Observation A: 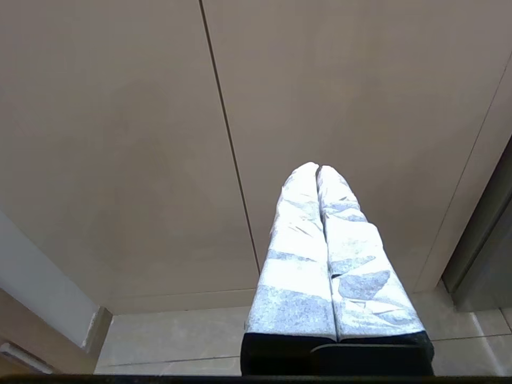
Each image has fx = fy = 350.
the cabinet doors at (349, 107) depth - 59.0 cm
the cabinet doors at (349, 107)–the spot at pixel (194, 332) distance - 84.7 cm
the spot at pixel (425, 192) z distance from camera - 74.6 cm
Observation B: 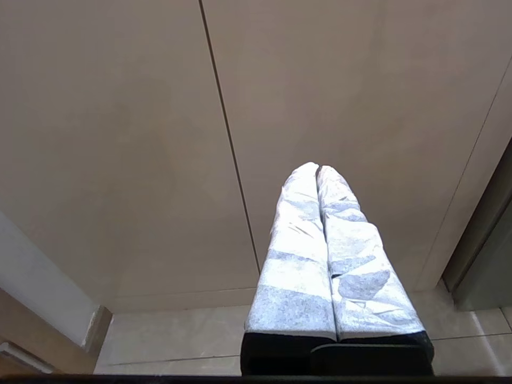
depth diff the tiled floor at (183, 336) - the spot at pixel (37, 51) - 56.9 cm
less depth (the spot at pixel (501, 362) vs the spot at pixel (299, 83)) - the spot at pixel (299, 83)
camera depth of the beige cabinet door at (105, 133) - 63.6 cm
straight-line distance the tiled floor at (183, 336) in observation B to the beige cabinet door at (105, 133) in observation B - 71.5 cm
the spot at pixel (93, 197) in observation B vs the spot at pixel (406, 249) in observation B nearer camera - the spot at pixel (93, 197) in observation B
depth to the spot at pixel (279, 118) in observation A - 61.0 cm
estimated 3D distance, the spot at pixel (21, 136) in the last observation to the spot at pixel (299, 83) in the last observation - 48.2 cm
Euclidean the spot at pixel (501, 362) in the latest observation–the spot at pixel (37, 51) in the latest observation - 127.0 cm
